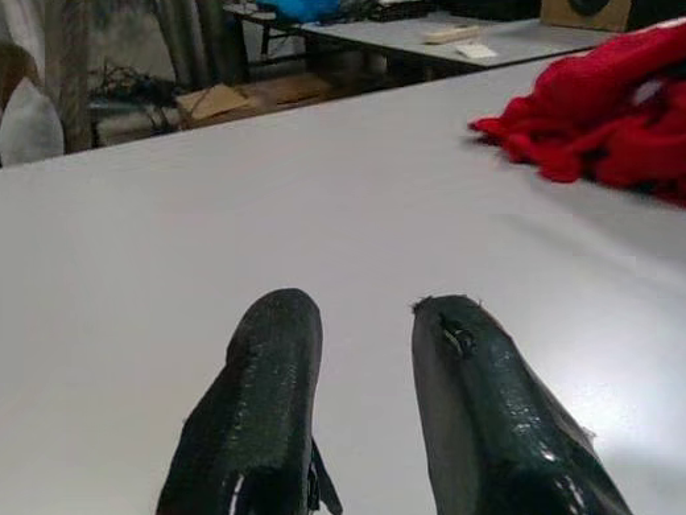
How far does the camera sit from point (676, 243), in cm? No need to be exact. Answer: Around 35 cm.
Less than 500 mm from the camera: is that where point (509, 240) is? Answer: Yes.
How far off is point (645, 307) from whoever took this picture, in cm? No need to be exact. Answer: Around 29 cm.
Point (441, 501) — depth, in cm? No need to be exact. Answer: Around 8 cm.
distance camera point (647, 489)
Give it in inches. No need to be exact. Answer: Around 8 in.
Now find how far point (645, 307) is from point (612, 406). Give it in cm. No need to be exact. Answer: Around 8 cm.
